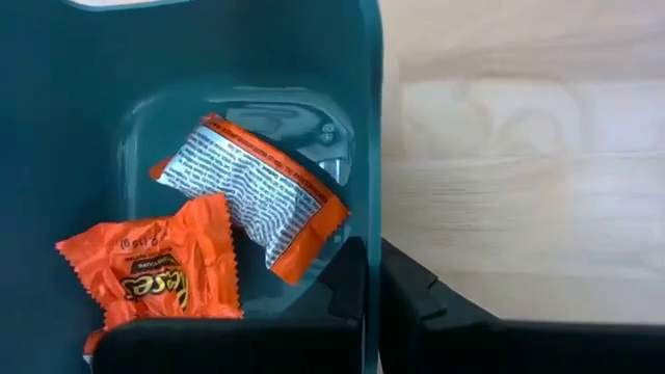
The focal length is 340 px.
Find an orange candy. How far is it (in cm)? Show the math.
Position in the image: (145, 275)
Opposite edges: (87, 291), (234, 253)
Span in the image = √((234 - 87)² + (291 - 253)²) = 152 px
Physical span ≈ 6.5 cm
Distance = focal length × physical span / span in the image = 340 × 6.5 / 152 = 14.5 cm
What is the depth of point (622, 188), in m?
0.121
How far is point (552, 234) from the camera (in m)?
0.127
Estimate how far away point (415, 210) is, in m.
0.142
